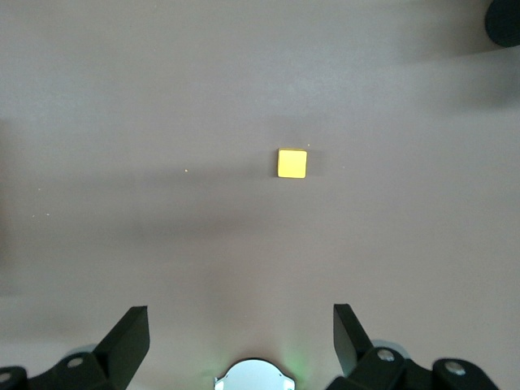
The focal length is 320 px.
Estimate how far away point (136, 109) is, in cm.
60.6
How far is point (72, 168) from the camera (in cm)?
63.8
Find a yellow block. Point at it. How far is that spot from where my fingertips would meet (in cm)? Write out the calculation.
Where the fingertips would meet: pixel (241, 310), depth ≈ 16.4 cm
Yellow block: pixel (292, 162), depth ≈ 57.8 cm
Ahead = object depth − fingertip depth = 57.8 − 16.4 = 41.4 cm
Right of the fingertips ≈ 6.8 cm
Down from the fingertips ≈ -12.1 cm
Total distance = √(ahead² + right² + down²) = √(41.4² + 6.8² + (-12.1)²) = 43.7 cm
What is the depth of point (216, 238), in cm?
66.6
